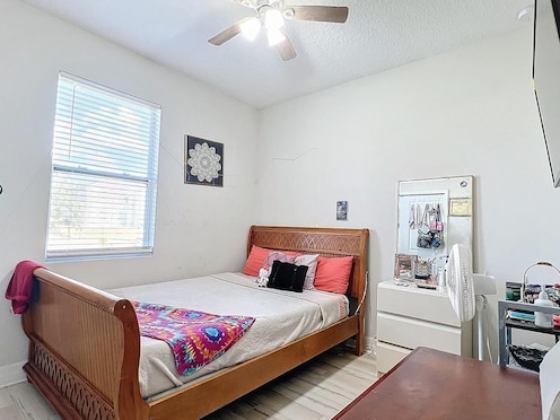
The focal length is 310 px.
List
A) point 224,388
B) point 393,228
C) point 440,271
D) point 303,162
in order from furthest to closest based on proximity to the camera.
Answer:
point 303,162 > point 393,228 > point 440,271 > point 224,388

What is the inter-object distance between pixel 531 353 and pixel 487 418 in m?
1.21

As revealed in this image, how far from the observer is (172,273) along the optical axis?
11.0 feet

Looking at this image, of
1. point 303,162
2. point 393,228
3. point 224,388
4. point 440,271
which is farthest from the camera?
point 303,162

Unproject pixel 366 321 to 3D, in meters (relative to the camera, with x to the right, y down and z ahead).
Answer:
(0.89, 1.14, 3.10)

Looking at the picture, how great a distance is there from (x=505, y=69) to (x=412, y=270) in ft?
5.95

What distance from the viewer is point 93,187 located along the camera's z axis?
285cm

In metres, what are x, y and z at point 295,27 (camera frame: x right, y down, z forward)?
(0.13, -1.47, 2.55)

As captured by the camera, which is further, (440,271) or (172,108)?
(172,108)

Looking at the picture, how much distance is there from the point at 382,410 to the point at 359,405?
59 millimetres

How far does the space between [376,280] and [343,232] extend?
0.60 metres

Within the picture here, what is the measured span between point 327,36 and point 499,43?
55.3 inches

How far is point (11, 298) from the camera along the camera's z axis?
224cm

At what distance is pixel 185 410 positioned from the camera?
1564 mm

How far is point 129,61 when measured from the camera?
3.08 m

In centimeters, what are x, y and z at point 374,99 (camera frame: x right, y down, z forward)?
(100, -115, 327)

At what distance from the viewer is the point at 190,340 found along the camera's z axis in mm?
1655

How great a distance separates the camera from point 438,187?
2746 millimetres

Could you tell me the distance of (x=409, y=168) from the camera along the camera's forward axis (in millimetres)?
2967

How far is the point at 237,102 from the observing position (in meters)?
4.12

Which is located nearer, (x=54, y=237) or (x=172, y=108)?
(x=54, y=237)

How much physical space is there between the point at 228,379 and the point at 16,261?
1.90m

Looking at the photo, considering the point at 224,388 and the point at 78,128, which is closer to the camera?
the point at 224,388
